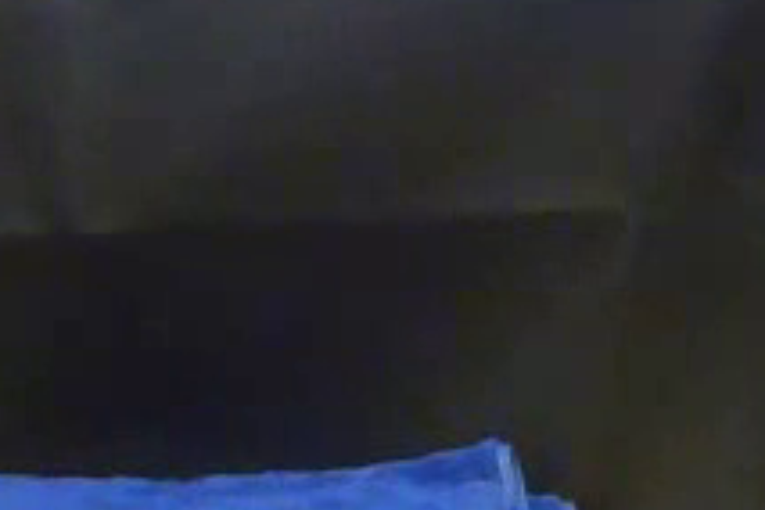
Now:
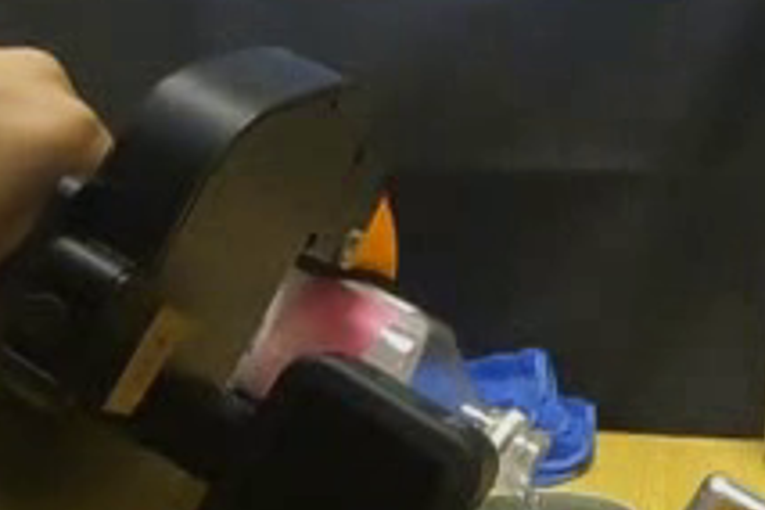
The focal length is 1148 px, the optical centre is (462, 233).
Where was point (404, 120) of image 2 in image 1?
[302, 158]
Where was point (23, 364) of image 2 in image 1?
moved
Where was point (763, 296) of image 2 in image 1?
out of view
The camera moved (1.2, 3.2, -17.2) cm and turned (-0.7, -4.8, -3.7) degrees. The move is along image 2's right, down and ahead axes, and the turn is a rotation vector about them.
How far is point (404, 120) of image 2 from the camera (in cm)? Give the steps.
In image 1: (302, 158)
Lens distortion: too large to triangulate
Estimated depth ≈ 76.9 cm
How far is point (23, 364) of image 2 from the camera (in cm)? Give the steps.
In image 1: it moved, so can't triangulate
Estimated depth ≈ 21.7 cm
